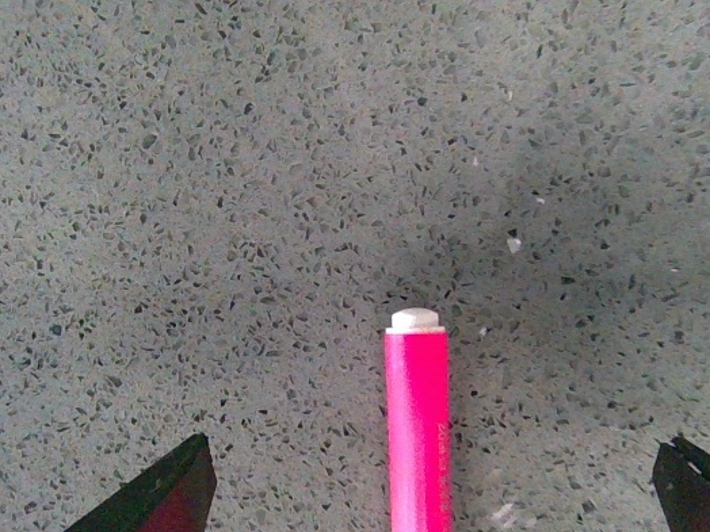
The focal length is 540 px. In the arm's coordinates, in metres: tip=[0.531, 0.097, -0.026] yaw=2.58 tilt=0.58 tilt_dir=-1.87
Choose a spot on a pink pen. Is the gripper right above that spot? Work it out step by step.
Pink pen: pixel (420, 474)
Going straight down, the gripper lands at: (434, 427)
Gap right in the picture ≈ -0.003 m
Gap up in the picture ≈ -0.012 m
Picture right, in the arm's axes = (cos(yaw), sin(yaw)) = (cos(2.58), sin(2.58)) = (-0.846, 0.533)
Picture up, in the arm's axes = (-sin(yaw), cos(yaw)) = (-0.533, -0.846)
Move = gap right × picture right + gap up × picture up = -0.003 × (-0.846, 0.533) + (-0.012) × (-0.533, -0.846) = (0.009, 0.009) m
Target = tip + move = (0.531, 0.097) + (0.009, 0.009) = (0.540, 0.106) m
Length of the move = √(0.009² + 0.009²) = 0.013 m
Lined up (within 0.02 m)? 0.013 < 0.02, so yes
